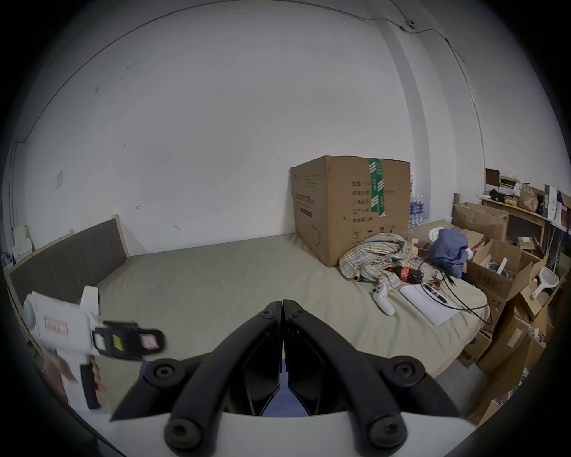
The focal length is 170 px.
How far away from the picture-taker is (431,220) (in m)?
1.428

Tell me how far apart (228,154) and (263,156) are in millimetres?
254

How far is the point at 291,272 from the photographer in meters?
0.742

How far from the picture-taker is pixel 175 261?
3.053ft

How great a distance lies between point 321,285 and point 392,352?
1.205 feet

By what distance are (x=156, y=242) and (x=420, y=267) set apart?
5.734 ft

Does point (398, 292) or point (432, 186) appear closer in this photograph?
point (398, 292)

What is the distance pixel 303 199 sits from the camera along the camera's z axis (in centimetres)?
100.3

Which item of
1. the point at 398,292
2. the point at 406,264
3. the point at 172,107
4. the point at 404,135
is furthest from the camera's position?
the point at 404,135

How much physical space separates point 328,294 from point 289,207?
32.75 inches

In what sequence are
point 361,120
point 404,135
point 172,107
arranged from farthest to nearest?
point 404,135
point 361,120
point 172,107

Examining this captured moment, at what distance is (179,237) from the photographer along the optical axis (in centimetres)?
115.4

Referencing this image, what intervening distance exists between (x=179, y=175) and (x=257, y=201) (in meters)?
0.626

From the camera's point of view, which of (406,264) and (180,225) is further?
(180,225)

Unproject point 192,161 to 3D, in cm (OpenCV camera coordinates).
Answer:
(-67.0, -48.5, 104.1)

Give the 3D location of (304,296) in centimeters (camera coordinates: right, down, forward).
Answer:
(6.8, 24.2, 57.2)

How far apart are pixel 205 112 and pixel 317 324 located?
139.8 centimetres

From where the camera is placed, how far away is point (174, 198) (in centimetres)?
107.5

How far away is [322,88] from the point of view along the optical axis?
1058 mm

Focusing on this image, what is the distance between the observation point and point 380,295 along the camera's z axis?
0.474 meters

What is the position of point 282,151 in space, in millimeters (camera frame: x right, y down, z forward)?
(-20, -567, 1158)

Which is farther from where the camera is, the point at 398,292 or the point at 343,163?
the point at 343,163

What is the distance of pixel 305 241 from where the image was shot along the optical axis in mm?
1073
